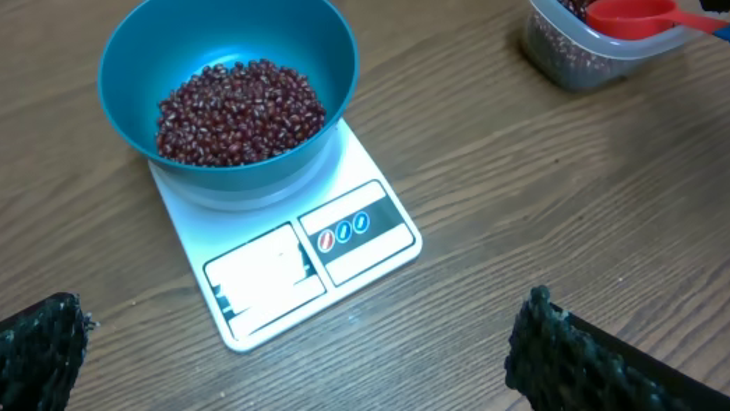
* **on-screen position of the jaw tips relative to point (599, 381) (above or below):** above
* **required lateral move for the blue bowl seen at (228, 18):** left
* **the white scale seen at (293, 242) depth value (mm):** 317
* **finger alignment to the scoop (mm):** right: 284; up: 11
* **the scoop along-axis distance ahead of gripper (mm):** 340
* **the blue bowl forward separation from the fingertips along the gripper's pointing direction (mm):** 299
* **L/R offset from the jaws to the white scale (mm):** left: 8
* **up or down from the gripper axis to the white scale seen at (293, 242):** down
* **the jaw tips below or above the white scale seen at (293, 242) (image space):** below
